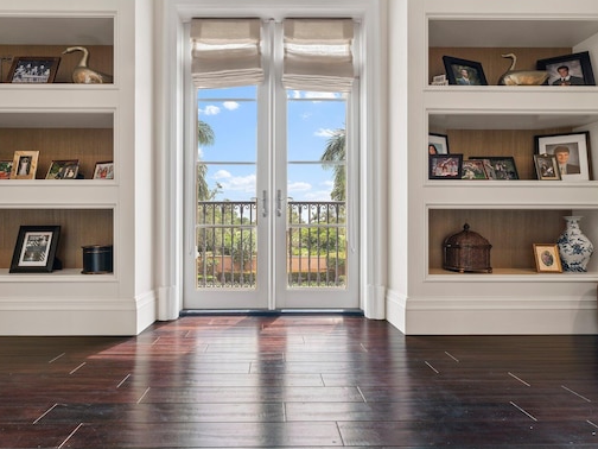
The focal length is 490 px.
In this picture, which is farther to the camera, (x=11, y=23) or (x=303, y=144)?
(x=303, y=144)

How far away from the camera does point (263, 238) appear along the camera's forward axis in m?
3.54

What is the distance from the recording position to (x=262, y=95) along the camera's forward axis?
3523 mm

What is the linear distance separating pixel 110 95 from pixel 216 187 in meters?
1.04

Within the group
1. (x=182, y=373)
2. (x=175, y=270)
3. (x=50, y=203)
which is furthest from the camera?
(x=175, y=270)

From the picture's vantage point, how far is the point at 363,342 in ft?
8.57

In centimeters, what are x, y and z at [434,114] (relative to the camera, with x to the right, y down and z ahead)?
(79, -64, 290)

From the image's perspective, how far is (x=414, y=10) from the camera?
285 cm

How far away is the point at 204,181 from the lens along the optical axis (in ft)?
11.6

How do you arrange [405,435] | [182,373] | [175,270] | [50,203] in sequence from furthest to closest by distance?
1. [175,270]
2. [50,203]
3. [182,373]
4. [405,435]

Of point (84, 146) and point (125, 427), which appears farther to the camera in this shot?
point (84, 146)

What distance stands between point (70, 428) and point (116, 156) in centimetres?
166

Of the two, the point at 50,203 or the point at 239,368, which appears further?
the point at 50,203

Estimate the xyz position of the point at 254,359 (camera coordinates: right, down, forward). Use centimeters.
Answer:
(-21, 62, 225)

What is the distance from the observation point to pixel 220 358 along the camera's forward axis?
7.43ft

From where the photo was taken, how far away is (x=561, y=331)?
113 inches

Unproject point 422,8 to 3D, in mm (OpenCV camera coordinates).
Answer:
(709, -1237, 2848)

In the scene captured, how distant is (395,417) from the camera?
1.57 meters

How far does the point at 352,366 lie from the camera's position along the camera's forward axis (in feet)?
7.08

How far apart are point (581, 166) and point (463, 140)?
712mm

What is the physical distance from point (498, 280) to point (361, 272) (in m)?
0.97

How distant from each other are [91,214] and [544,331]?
9.32ft

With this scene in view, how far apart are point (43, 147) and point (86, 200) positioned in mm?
714
